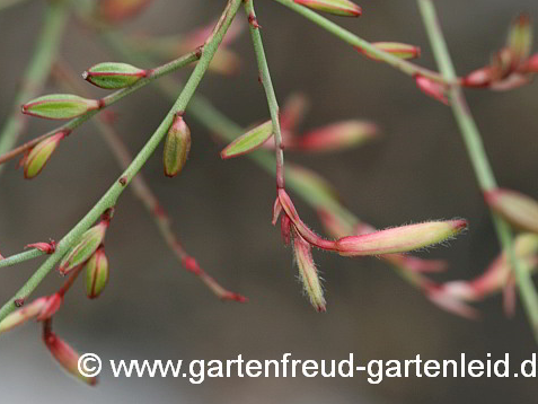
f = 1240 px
Judging from the image, how far is the seed capsule at (60, 106) from the flower bud at (399, 238)? Answer: ~3.7 cm
Distance of the red-tipped seed capsule at (176, 147) from the lens? Answer: ~12.2 cm
i need the depth for the seed capsule at (60, 106) Answer: ~12.7 cm
